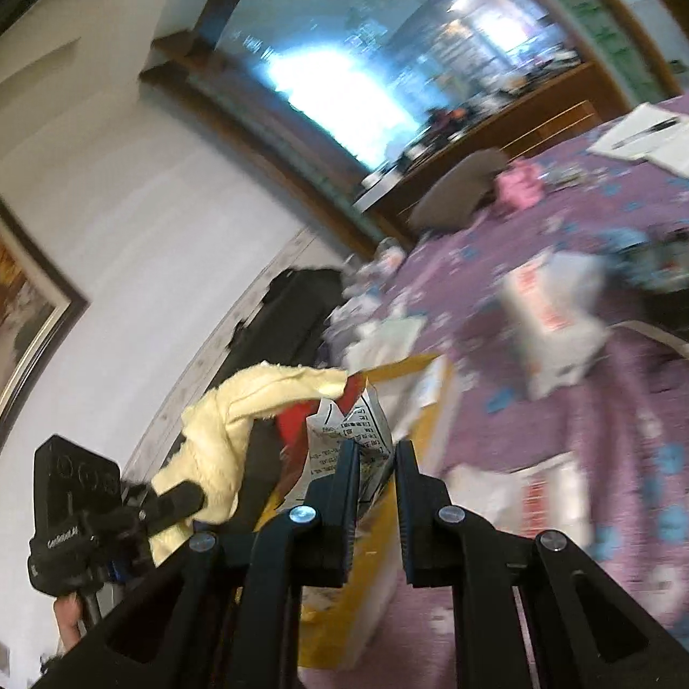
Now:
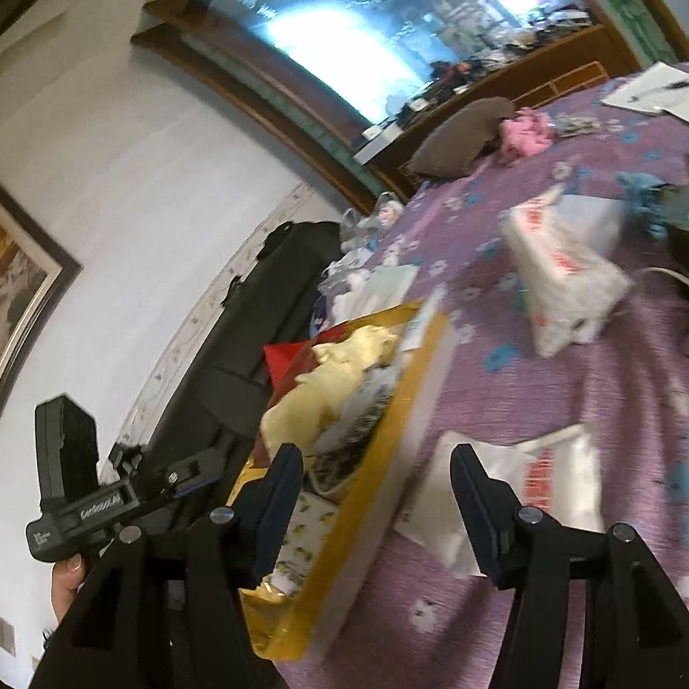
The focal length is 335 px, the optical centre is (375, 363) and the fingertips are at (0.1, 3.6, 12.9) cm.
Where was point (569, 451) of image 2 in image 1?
[559, 474]
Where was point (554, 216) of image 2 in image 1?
[544, 276]
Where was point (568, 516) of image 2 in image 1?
[559, 523]
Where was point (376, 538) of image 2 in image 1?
[398, 557]
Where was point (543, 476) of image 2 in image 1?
[539, 495]
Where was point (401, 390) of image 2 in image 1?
[415, 431]
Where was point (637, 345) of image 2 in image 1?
[615, 384]
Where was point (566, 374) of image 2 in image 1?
[555, 412]
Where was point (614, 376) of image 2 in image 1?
[596, 411]
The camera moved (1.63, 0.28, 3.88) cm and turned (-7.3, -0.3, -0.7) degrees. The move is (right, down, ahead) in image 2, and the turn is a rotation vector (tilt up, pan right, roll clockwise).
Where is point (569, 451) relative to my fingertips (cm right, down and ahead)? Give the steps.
In image 1: (559, 474)
Lens distortion: too large to triangulate
Depth by eye ≈ 14.0 cm
Right of the camera ≈ 9.5 cm
Down from the camera ≈ 4.3 cm
Offset = (right, down, depth) − fingertips = (9.5, 4.3, 14.0) − (0.1, 3.6, 12.9) = (9.4, 0.7, 1.1) cm
If I closed now, would that point be between the fingertips? no
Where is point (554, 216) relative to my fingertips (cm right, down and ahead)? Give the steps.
In image 1: (544, 276)
Lens distortion: too large to triangulate
Depth by eye ≈ 19.4 cm
Right of the camera ≈ 12.6 cm
Down from the camera ≈ -10.3 cm
Offset = (right, down, depth) − fingertips = (12.6, -10.3, 19.4) − (0.1, 3.6, 12.9) = (12.5, -13.9, 6.5) cm
If I closed now, would that point be between the fingertips? no
